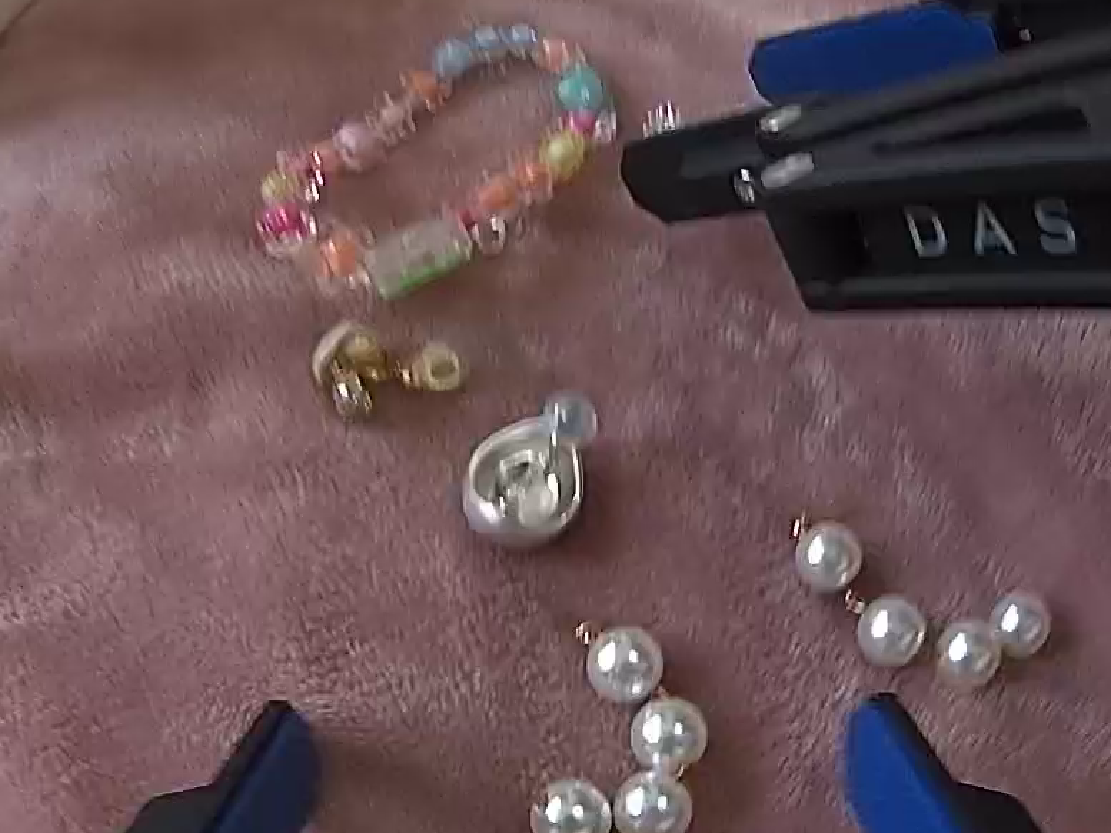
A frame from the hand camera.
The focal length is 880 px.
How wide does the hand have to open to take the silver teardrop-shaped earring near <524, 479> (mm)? 19 mm
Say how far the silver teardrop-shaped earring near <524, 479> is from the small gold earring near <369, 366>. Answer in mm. 35 mm
